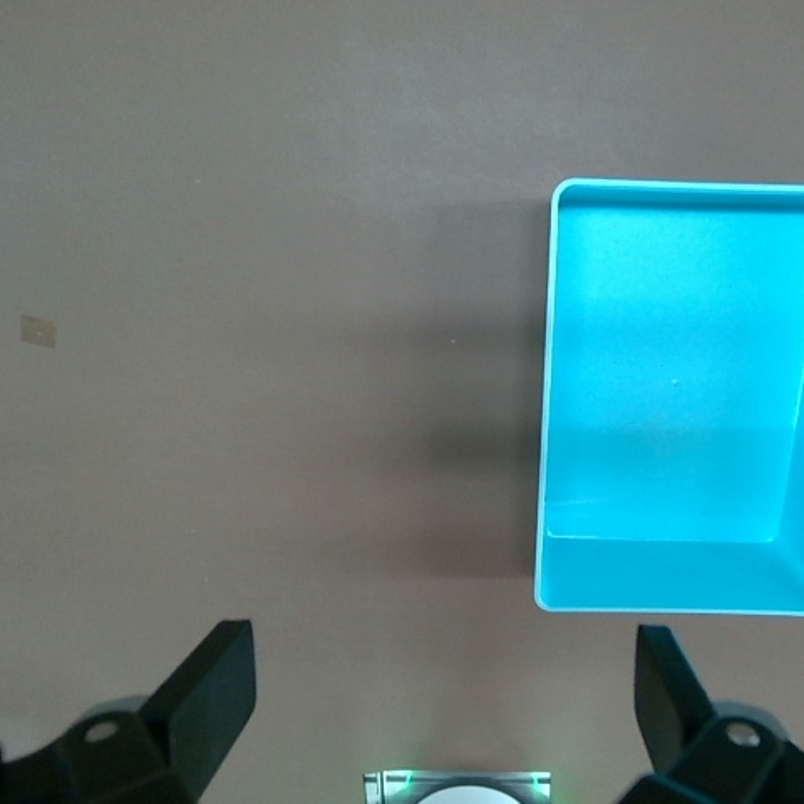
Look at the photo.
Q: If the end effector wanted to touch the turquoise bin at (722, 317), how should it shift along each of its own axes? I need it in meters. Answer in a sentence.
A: Move 0.204 meters to the right, 0.088 meters up and 0.386 meters forward.
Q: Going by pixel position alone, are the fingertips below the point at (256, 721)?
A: No.
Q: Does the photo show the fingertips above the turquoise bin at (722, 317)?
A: No.
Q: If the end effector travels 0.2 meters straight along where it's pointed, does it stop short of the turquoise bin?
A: Yes
